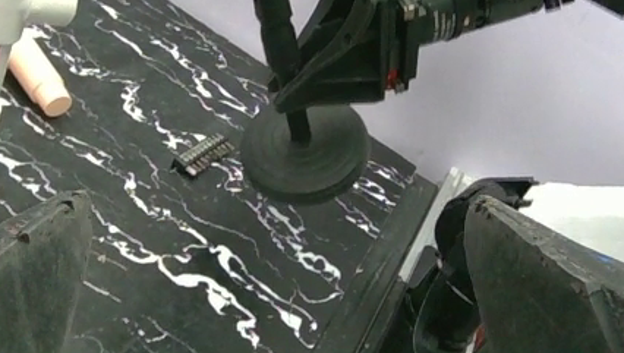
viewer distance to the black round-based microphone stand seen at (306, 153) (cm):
52
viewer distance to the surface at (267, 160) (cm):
52
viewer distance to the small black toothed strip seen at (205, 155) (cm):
60
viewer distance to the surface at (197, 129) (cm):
64
